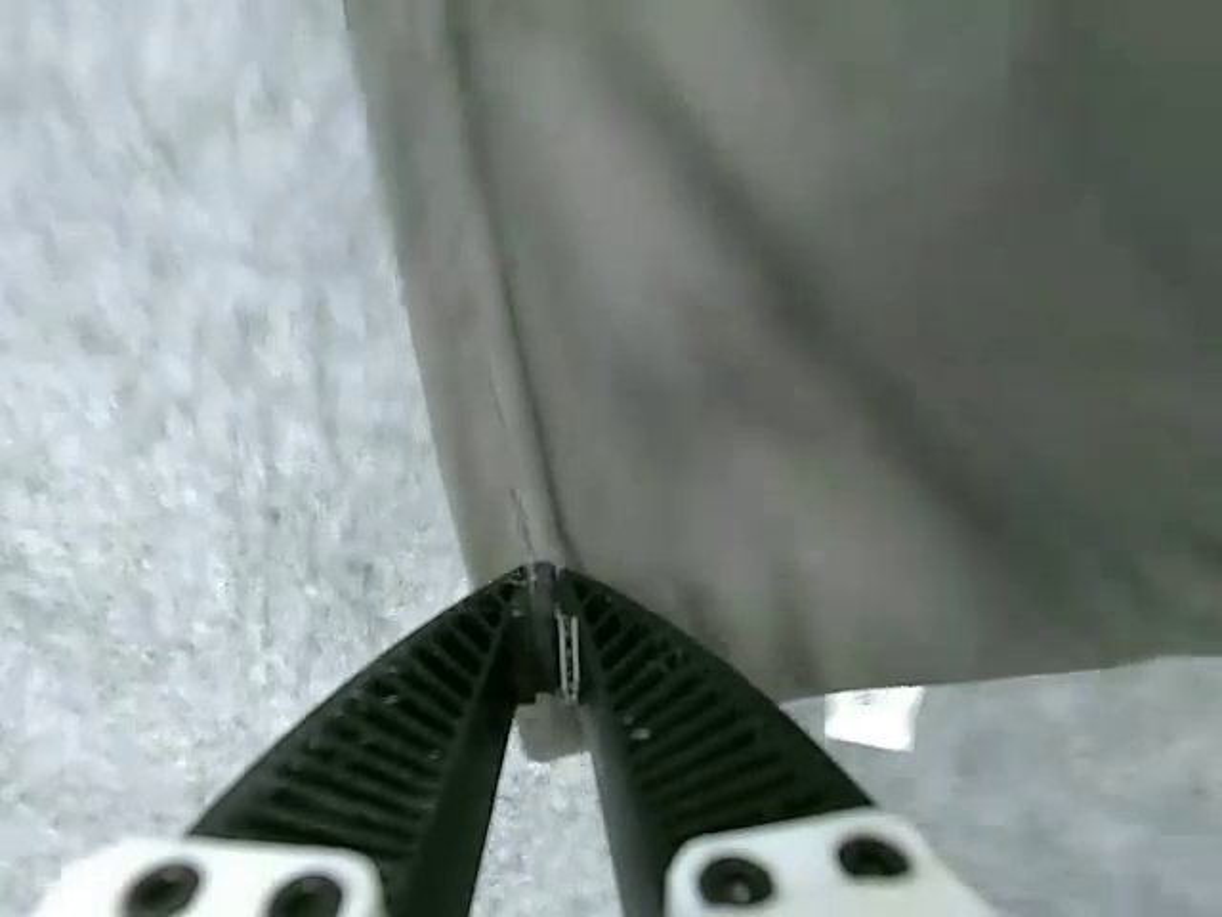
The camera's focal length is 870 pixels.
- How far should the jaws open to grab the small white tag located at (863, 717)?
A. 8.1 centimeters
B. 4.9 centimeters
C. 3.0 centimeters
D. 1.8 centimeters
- D
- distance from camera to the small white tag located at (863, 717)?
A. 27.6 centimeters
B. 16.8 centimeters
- B
